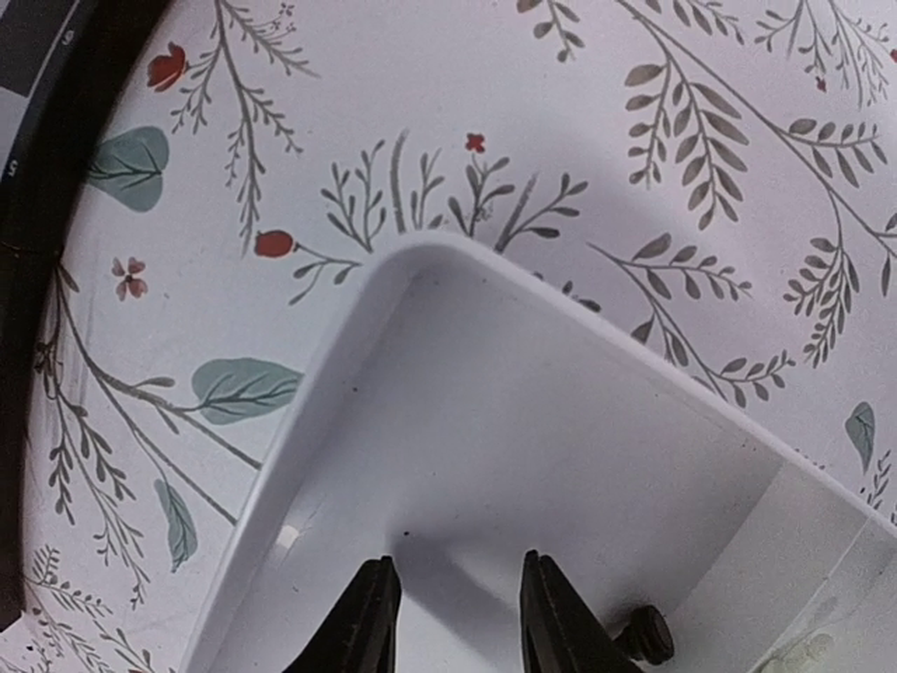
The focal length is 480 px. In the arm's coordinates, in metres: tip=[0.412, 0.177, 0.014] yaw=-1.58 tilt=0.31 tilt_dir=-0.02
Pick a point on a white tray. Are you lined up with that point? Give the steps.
White tray: pixel (474, 424)
Spot straight below the gripper: (456, 566)
Error right in the picture ≈ 0.005 m
Error up in the picture ≈ 0.034 m
Picture right, in the arm's axes = (cos(yaw), sin(yaw)) = (cos(-1.58), sin(-1.58)) = (-0.009, -1.000)
Picture up, in the arm's axes = (-sin(yaw), cos(yaw)) = (1.000, -0.009)
Move = error right × picture right + error up × picture up = 0.005 × (-0.009, -1.000) + 0.034 × (1.000, -0.009) = (0.034, -0.005) m
New position = tip + move = (0.412, 0.177) + (0.034, -0.005) = (0.446, 0.172) m
Distance to move = √(0.034² + (-0.005)²) = 0.034 m
Lined up (within 0.02 m)? 0.034 ≥ 0.02, so no
